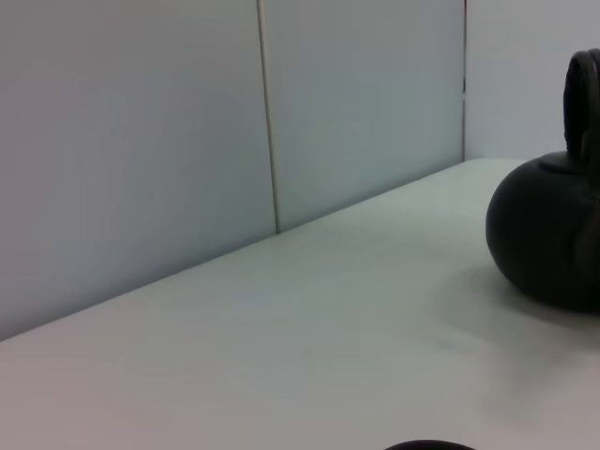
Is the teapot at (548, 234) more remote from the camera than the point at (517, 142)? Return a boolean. False
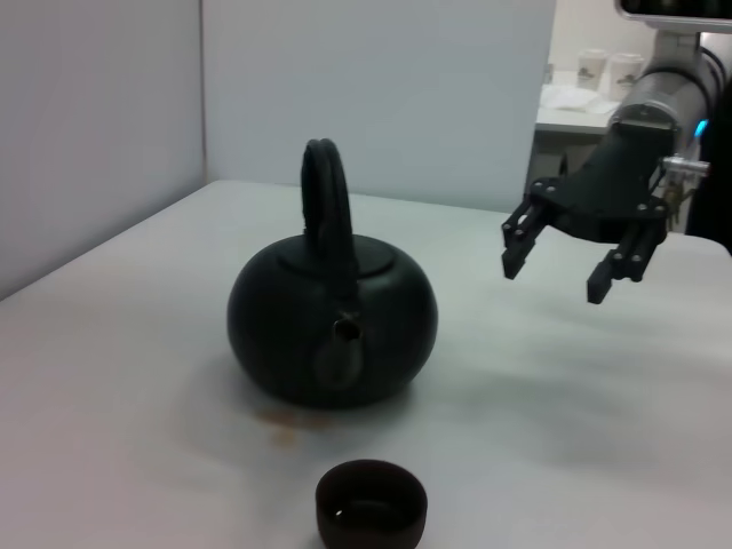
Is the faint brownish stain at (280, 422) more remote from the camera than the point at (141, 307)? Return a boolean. False
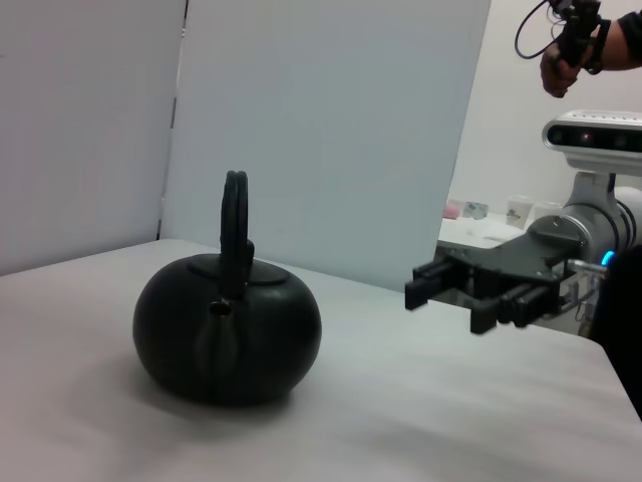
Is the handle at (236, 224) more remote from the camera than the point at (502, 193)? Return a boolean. False
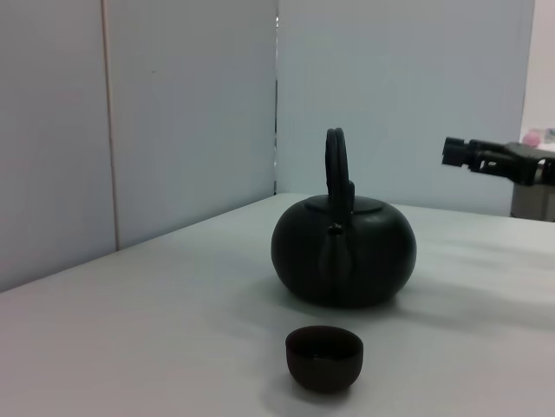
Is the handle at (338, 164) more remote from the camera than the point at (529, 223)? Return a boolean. False
